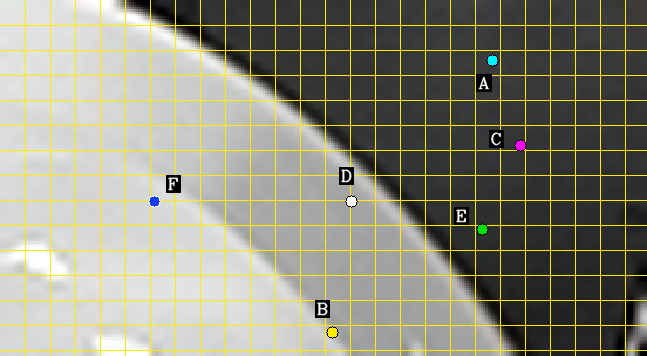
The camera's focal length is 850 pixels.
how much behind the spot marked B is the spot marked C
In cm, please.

The extra depth of the spot marked C over the spot marked B is 26.4 centimetres.

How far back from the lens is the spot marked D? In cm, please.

The distance between the camera and the spot marked D comes out to 11.7 centimetres.

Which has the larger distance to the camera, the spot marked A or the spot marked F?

Of the spot marked A and the spot marked F, the more distant from the viewpoint is the spot marked A.

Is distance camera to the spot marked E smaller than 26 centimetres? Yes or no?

no

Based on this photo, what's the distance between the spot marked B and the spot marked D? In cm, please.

Between the spot marked B and the spot marked D, the distance is 2.6 centimetres.

